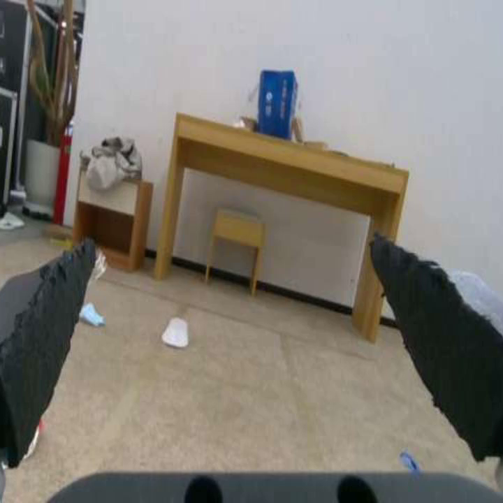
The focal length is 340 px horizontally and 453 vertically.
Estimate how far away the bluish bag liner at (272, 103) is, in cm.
196.6
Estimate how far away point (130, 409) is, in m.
0.954
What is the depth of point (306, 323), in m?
2.021
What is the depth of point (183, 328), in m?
1.519
